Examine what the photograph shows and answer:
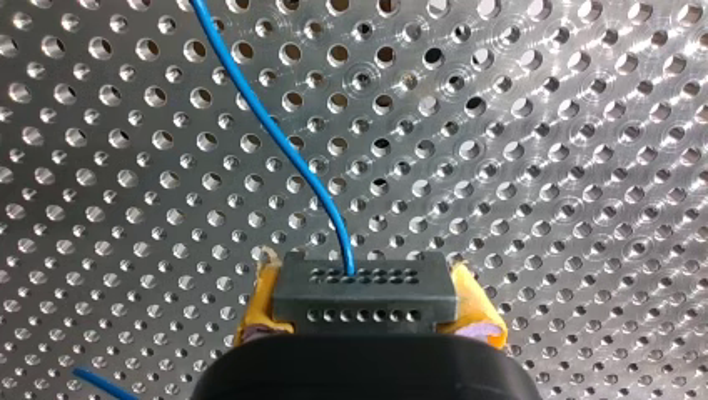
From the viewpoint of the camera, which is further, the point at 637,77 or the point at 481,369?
the point at 637,77

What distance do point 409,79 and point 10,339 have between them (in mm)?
270

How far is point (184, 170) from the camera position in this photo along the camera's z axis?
23.8 centimetres

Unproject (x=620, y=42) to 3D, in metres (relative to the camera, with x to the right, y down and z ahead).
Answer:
(0.108, -0.070, 0.206)

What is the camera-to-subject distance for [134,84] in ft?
0.72

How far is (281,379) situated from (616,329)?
25.8 centimetres

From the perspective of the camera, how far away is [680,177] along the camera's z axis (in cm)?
23.4

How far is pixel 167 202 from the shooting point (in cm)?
24.7

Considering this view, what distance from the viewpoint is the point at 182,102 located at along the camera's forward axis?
0.22m

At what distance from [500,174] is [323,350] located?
17.6cm

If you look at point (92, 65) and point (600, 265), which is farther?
point (600, 265)

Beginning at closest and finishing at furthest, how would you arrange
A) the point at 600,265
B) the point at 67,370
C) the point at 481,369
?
the point at 481,369 → the point at 600,265 → the point at 67,370

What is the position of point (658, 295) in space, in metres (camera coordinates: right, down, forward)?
(0.160, 0.043, 0.266)

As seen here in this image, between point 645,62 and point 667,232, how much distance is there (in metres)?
0.09

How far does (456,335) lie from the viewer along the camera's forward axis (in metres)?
0.08

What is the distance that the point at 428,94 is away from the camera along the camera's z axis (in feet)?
0.72

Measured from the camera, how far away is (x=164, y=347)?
29.3 centimetres

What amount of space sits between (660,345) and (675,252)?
6.3cm

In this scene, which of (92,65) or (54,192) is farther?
(54,192)

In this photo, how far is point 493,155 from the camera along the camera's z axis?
231mm

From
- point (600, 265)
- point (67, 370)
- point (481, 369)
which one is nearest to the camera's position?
point (481, 369)

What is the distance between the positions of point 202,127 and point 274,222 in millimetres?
57

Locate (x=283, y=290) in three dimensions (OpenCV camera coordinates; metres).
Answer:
(-0.017, 0.018, 0.116)
